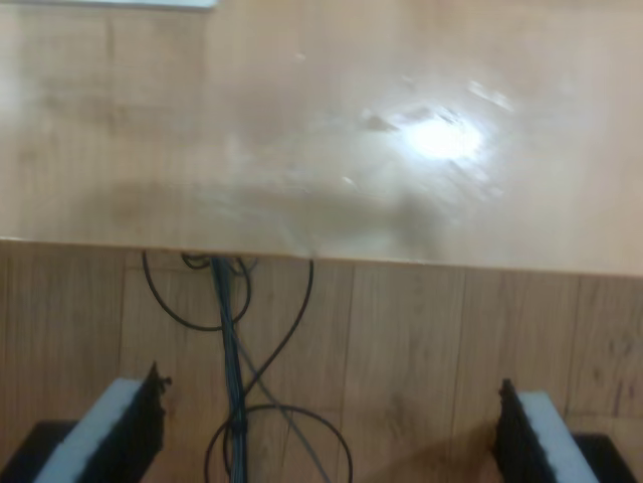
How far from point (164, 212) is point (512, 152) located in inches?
6.55

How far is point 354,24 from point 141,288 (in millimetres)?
859

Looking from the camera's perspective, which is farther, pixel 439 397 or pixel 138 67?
pixel 439 397

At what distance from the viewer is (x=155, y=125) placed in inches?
11.59

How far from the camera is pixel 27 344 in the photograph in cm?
105.2

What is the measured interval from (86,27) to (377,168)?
0.151 meters

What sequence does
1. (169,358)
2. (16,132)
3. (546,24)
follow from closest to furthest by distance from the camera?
1. (546,24)
2. (16,132)
3. (169,358)

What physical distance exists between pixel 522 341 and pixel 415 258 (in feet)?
2.883

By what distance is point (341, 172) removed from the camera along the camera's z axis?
29.1 cm

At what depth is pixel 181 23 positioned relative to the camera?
0.947ft

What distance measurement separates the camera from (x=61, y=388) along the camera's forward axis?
106.8 cm

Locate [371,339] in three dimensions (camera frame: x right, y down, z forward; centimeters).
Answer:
(7.5, 17.8, 108.8)

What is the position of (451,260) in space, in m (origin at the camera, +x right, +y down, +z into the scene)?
(0.057, 0.009, 0.282)

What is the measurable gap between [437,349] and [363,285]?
0.585ft

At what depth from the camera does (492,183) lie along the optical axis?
27.8cm

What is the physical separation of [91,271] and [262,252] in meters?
0.818

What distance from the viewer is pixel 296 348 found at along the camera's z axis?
1.081 m

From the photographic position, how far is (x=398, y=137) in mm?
276

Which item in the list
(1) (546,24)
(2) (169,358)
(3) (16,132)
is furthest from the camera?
(2) (169,358)

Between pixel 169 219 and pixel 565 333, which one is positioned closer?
pixel 169 219

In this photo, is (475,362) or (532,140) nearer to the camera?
(532,140)

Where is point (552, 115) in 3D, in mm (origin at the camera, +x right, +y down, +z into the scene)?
(98, -54, 270)

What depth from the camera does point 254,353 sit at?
1077 mm
